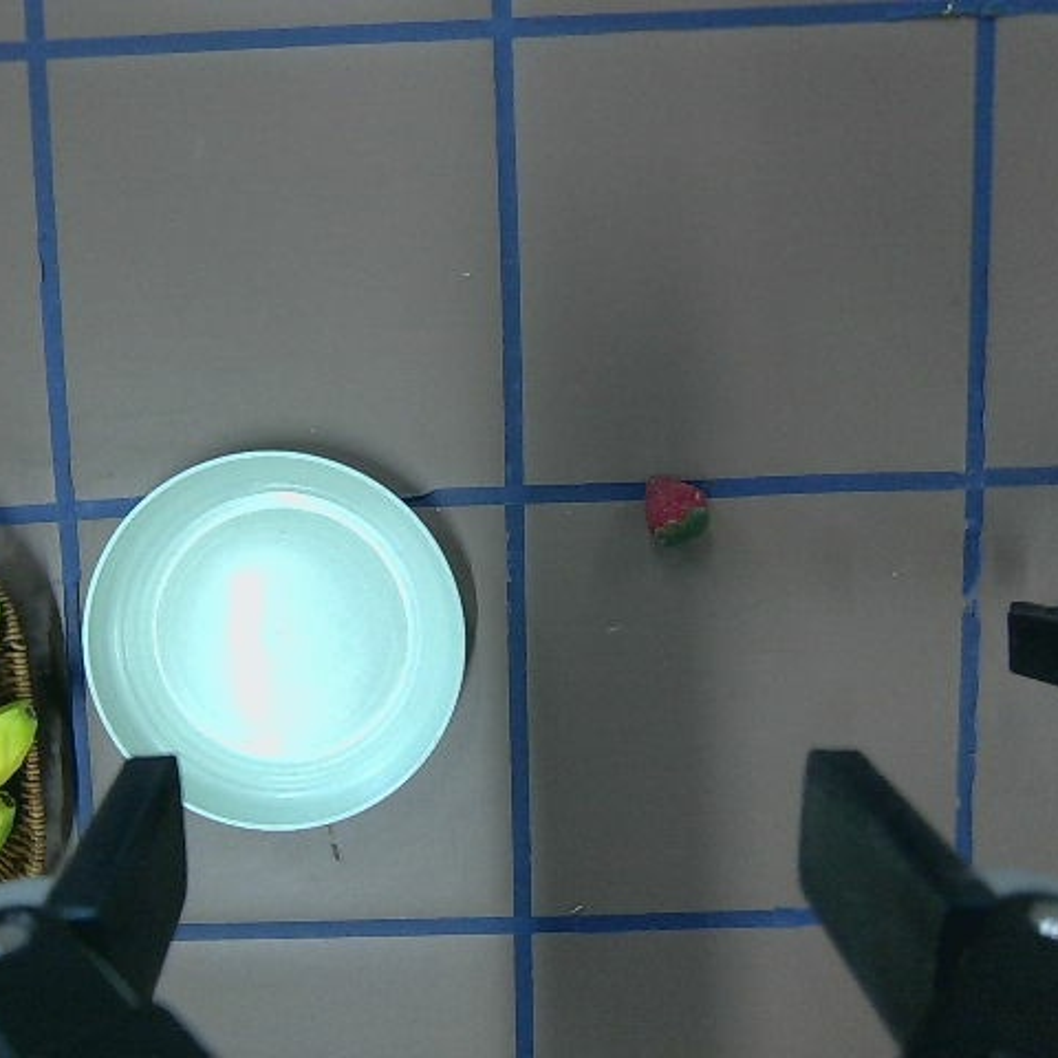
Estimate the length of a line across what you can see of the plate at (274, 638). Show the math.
True size: about 19.8 cm
Edge pixels: (126, 516), (424, 758)
Apparent size = sqrt((424 - 126)^2 + (758 - 516)^2) = 384 px
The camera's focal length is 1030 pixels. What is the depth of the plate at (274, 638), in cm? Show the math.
Distance from the camera = focal length * true size / apparent size = 1030 * 19.8 / 384 = 53.1 cm
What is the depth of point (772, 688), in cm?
55.0
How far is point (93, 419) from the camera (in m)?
0.543
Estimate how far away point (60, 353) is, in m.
0.539
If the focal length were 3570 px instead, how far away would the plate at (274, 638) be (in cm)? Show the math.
Distance from the camera = focal length * true size / apparent size = 3570 * 19.8 / 384 = 184.1 cm
